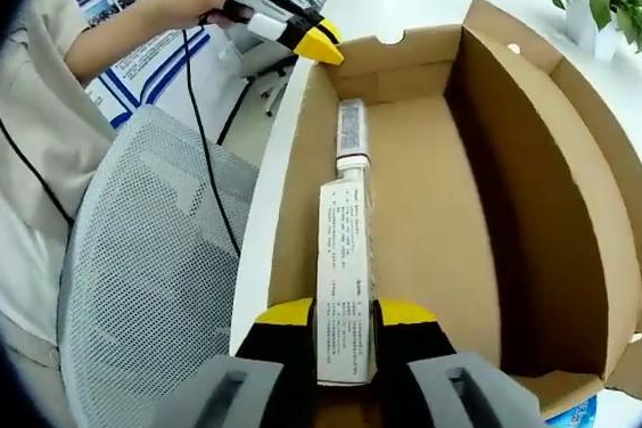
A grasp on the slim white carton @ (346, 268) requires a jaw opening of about 3 centimeters.
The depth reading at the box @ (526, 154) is 12 centimeters.
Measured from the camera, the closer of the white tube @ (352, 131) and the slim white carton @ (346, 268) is the slim white carton.
